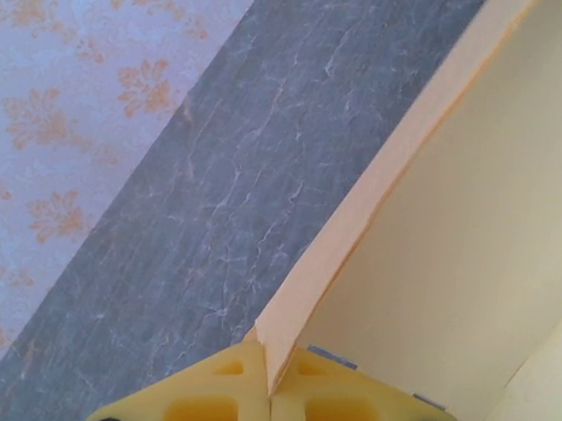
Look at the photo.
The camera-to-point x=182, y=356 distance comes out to 29.9 centimetres.
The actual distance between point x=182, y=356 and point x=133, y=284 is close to 9.4 centimetres.
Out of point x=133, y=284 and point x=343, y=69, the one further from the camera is point x=133, y=284.
